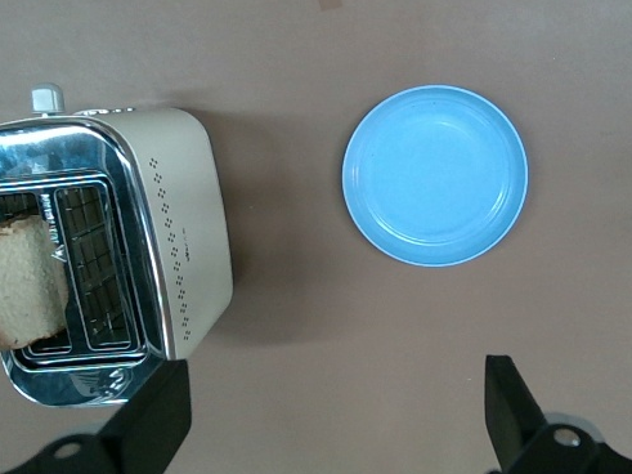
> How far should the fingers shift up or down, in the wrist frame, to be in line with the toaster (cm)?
Up 3.9 cm.
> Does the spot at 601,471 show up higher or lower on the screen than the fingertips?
Lower.
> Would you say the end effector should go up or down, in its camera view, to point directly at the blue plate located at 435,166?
Up.
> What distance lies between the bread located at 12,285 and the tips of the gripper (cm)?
35.0 cm.
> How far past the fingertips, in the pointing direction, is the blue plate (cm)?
38.8 cm.
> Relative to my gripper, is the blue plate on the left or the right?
Right.
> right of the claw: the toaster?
No.
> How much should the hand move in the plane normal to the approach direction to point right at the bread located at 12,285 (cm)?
Left 27.1 cm, down 4.1 cm.
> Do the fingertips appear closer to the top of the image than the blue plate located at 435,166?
No.
